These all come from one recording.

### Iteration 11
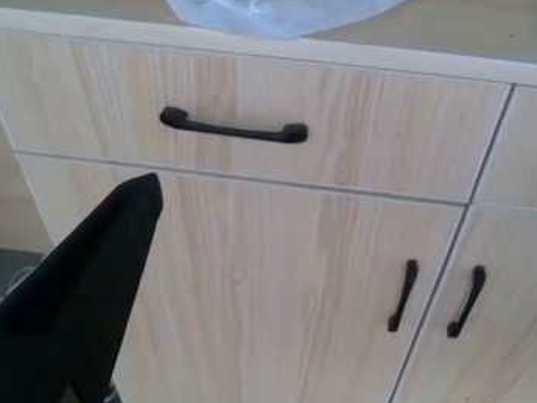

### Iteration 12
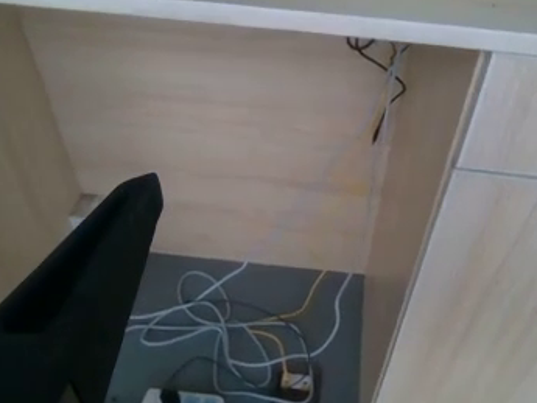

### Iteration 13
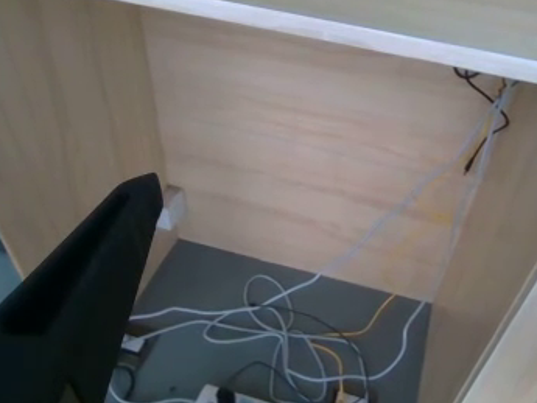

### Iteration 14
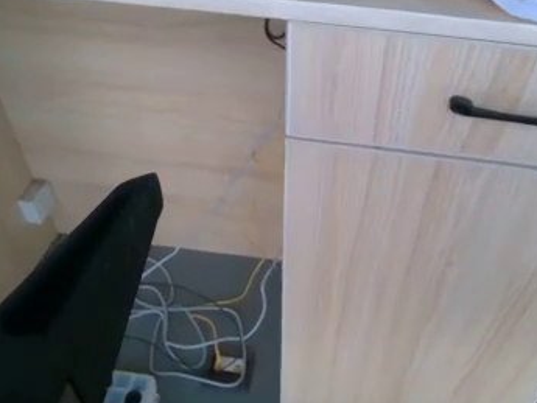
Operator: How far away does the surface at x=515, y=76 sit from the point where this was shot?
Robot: 18.1 inches
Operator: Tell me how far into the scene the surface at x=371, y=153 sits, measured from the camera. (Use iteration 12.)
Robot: 43.2 inches
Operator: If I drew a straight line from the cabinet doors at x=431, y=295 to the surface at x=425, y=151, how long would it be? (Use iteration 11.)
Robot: 8.3 inches
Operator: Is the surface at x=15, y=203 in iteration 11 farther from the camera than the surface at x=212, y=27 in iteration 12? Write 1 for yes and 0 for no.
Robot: 1
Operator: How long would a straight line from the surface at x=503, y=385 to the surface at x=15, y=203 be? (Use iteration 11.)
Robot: 46.6 inches
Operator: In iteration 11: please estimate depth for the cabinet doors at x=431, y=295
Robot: 23.2 inches
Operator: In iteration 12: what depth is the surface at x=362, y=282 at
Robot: 52.7 inches
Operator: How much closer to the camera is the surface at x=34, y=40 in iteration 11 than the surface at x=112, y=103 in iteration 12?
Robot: 26.4 inches
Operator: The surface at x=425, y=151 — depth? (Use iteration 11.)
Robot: 17.8 inches
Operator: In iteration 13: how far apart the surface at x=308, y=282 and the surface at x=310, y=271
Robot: 1.9 inches
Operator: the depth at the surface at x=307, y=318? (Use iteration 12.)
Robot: 50.6 inches
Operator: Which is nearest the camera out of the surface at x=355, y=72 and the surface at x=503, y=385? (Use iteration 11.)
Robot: the surface at x=355, y=72
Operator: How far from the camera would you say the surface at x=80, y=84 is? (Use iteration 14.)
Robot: 45.8 inches
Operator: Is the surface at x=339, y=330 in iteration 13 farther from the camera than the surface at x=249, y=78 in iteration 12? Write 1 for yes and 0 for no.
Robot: 1
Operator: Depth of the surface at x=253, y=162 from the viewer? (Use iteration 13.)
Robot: 47.3 inches
